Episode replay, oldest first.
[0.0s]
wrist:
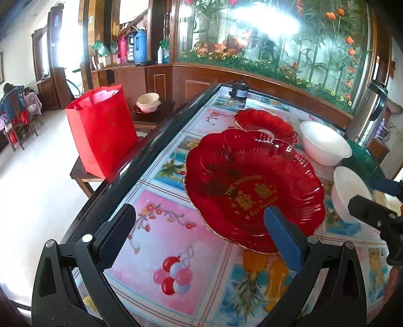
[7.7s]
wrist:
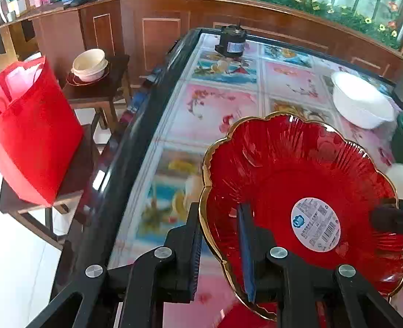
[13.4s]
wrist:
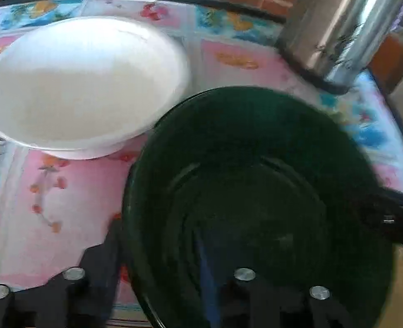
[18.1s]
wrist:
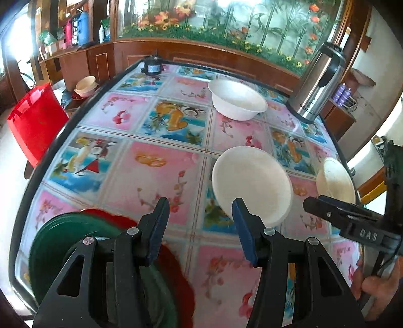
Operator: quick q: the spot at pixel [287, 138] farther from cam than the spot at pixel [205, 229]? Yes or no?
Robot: yes
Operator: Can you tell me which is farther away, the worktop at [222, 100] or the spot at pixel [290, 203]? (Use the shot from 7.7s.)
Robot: the worktop at [222, 100]
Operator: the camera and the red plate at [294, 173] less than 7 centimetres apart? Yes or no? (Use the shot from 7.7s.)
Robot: no
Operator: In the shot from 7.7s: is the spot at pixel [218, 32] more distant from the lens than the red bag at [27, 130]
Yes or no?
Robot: yes
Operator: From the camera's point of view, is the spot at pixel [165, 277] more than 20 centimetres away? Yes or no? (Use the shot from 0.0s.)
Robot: no
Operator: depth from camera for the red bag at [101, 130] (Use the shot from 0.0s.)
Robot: 42.0 centimetres
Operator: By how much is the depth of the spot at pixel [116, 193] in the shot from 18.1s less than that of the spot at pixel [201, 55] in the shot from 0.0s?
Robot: 87.2 centimetres
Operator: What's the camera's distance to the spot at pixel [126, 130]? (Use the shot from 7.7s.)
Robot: 30.0 centimetres
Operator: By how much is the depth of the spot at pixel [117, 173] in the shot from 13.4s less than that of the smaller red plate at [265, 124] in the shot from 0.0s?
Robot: 19.1 centimetres
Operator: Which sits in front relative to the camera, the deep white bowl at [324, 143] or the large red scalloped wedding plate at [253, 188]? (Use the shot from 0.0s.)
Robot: the large red scalloped wedding plate
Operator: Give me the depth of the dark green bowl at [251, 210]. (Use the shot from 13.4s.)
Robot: 17.9 centimetres
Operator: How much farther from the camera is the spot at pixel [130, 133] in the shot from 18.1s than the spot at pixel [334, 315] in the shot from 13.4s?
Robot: 21.6 centimetres
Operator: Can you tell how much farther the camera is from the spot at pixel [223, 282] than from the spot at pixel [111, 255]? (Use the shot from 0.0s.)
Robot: 6.3 centimetres
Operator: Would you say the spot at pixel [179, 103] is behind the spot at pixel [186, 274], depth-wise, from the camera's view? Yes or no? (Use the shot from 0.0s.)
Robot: yes
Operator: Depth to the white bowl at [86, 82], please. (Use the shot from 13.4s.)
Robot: 19.8 centimetres
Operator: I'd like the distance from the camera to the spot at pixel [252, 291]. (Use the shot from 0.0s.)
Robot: 11.8 centimetres
